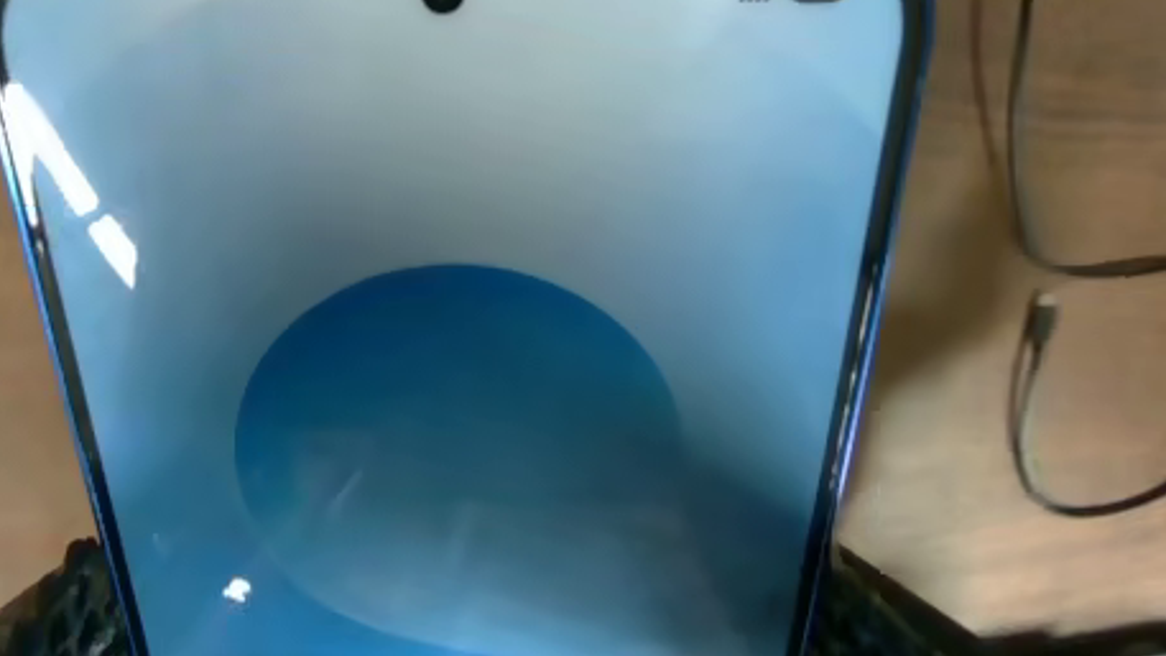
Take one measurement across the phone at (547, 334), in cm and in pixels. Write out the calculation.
Physical size ≈ 7.4 cm
Endpoints: (49, 334), (871, 334)
Size in the image = 871 - 49 = 822 px
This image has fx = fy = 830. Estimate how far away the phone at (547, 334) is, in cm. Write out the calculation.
Distance from the camera = focal length × physical size / size in the image = 830 × 7.4 / 822 = 7.5 cm
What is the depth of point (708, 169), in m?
0.069
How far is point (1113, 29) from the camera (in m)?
0.410
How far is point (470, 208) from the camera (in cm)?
7.1
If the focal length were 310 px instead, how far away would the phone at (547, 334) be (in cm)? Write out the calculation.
Distance from the camera = focal length × physical size / size in the image = 310 × 7.4 / 822 = 2.8 cm
